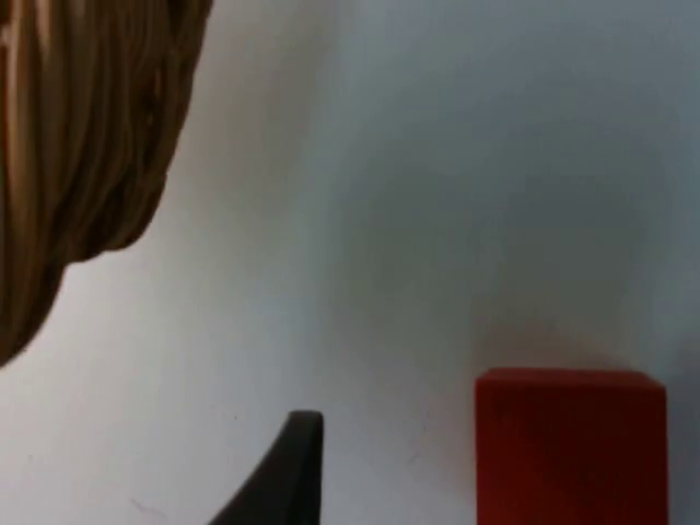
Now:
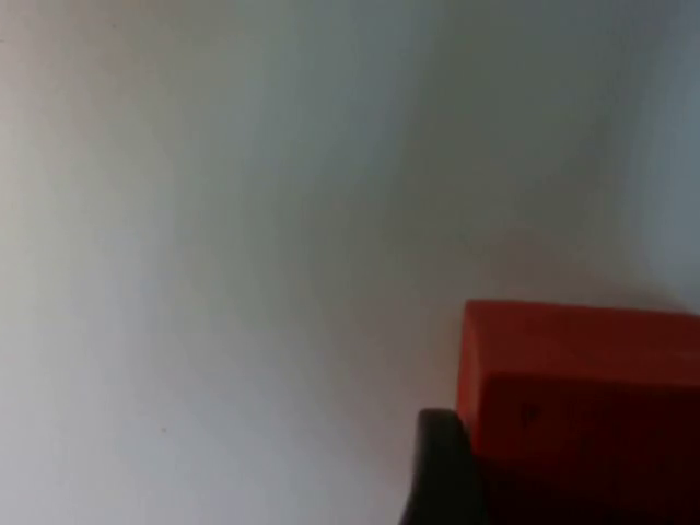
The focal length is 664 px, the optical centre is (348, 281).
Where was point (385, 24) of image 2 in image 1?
[345, 177]
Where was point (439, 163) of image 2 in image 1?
[377, 247]
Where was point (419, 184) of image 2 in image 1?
[367, 259]
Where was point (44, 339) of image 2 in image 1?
[160, 365]
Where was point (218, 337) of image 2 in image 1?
[257, 357]
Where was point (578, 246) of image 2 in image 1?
[457, 288]
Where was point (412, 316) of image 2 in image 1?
[368, 336]
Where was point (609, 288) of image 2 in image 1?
[478, 312]
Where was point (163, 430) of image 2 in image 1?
[225, 418]
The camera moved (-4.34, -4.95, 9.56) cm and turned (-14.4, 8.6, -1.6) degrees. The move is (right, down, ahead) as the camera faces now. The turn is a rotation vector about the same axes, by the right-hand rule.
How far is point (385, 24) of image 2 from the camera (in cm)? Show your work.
Match in image 1: (345, 177)
Lens distortion: small
With the camera's turn undone = (345, 177) rotated by (14.4, -8.6, 1.6) degrees = (246, -9)
Shift in x = 246 - 385 = -139 px
Pixels from centre = 246 - 348 = -102 px
Depth = (focal length × move right - pixels from centre × move ahead) / shift = (664 × (-4.34) - (-102) × 9.56) / (-139) = (-2881.76 - (-975.12)) / (-139) = -1906.64 / (-139) = 13.7 cm
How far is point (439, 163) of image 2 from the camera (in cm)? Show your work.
Match in image 1: (377, 247)
Lens distortion: small
With the camera's turn undone = (377, 247) rotated by (14.4, -8.6, 1.6) degrees = (279, 72)
Shift in x = 279 - 439 = -160 px
Pixels from centre = 279 - 348 = -69 px
Depth = (focal length × move right - pixels from centre × move ahead) / shift = (664 × (-4.34) - (-69) × 9.56) / (-160) = (-2881.76 - (-659.64)) / (-160) = -2222.12 / (-160) = 13.9 cm
